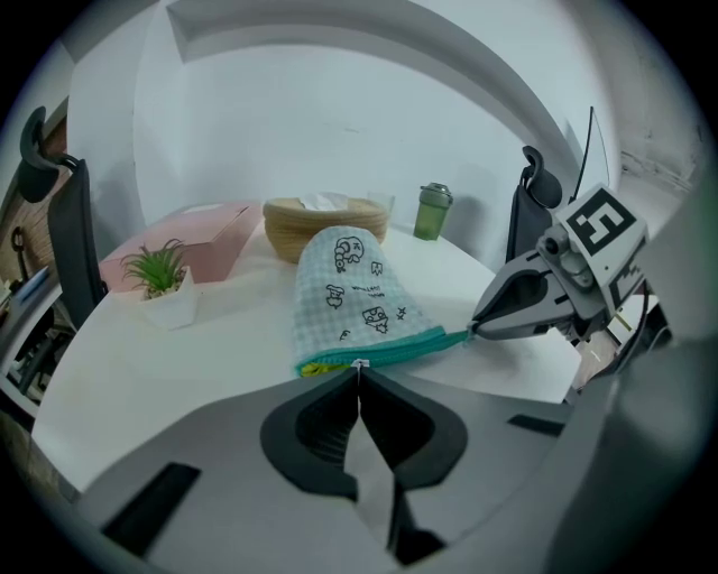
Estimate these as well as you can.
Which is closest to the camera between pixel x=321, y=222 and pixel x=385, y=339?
pixel x=385, y=339
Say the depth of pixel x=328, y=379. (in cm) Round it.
9 cm
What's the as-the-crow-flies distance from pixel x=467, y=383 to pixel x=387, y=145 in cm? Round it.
65 cm
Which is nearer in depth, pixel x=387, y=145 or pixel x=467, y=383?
pixel x=467, y=383
